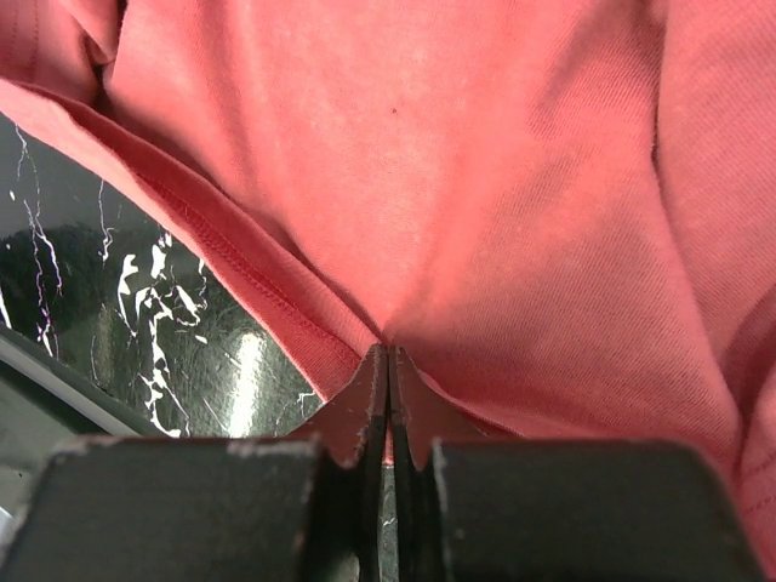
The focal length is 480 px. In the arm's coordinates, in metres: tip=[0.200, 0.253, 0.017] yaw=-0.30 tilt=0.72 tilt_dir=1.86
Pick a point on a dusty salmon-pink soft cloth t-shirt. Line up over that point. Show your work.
Dusty salmon-pink soft cloth t-shirt: at (521, 193)
Spot straight below the gripper: (387, 357)
Gap right in the picture ≈ 0.038 m
Gap up in the picture ≈ 0.052 m
Picture right, in the arm's axes = (cos(yaw), sin(yaw)) = (cos(-0.30), sin(-0.30)) = (0.955, -0.296)
Picture up, in the arm's axes = (-sin(yaw), cos(yaw)) = (0.296, 0.955)
Move = gap right × picture right + gap up × picture up = 0.038 × (0.955, -0.296) + 0.052 × (0.296, 0.955) = (0.052, 0.038) m
New position = tip + move = (0.200, 0.253) + (0.052, 0.038) = (0.252, 0.291) m
Length of the move = √(0.052² + 0.038²) = 0.064 m
Lined up before moving (within 0.02 m)? 0.064 ≥ 0.02, so no
